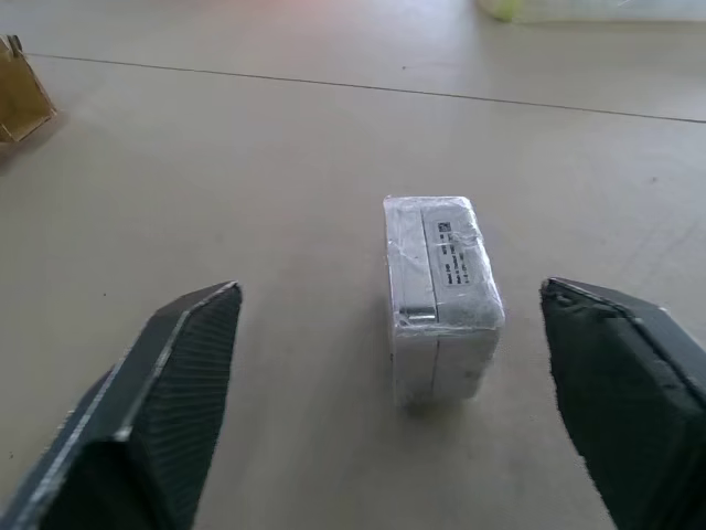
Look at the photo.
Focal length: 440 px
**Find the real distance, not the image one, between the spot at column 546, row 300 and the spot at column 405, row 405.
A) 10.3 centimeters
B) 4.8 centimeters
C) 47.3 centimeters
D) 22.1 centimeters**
B)

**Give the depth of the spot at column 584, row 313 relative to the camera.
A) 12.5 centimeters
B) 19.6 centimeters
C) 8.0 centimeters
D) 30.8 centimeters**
C)

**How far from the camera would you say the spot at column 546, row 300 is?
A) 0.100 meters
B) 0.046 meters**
A)

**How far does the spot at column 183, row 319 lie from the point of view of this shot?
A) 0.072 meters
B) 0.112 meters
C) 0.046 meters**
A)

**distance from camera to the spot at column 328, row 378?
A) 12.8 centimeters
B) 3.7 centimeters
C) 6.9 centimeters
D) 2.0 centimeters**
A)

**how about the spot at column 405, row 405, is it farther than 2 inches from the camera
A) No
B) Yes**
B)

